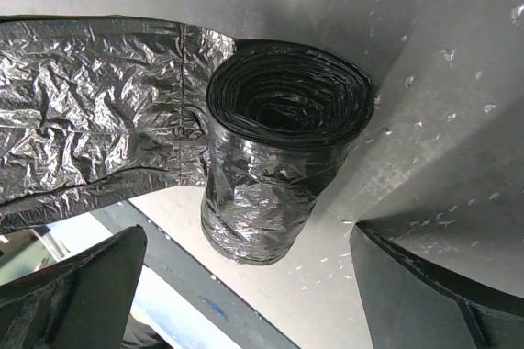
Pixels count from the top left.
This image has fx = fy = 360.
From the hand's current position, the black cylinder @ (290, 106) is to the right.
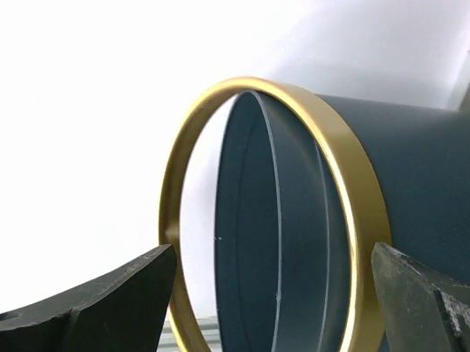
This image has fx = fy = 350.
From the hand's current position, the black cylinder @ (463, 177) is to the right.
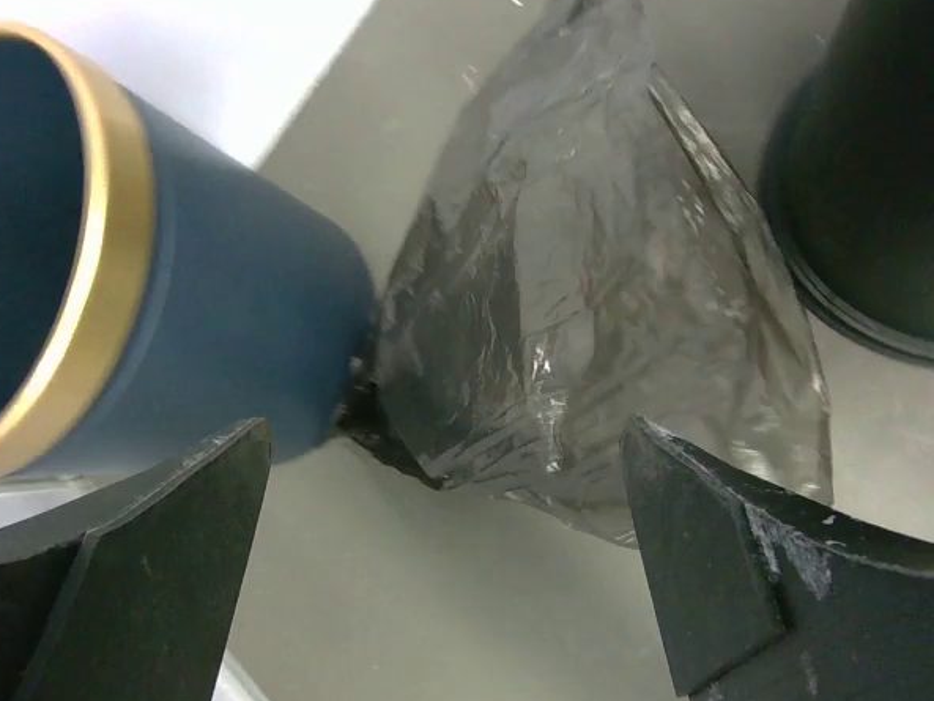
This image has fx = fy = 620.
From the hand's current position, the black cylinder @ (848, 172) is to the right.
